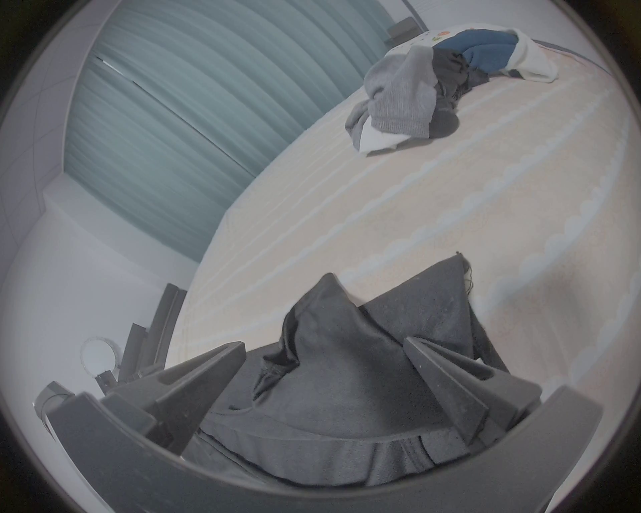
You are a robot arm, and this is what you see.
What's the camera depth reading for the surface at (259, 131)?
About 44.5 inches.
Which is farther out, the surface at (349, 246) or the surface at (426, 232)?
The surface at (349, 246).
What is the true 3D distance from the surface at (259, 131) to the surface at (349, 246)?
About 56.5 inches.
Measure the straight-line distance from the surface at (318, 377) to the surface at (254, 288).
About 8.4 inches.
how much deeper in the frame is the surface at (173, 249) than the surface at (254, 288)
About 67.8 inches.
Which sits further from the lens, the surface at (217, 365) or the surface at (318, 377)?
The surface at (318, 377).
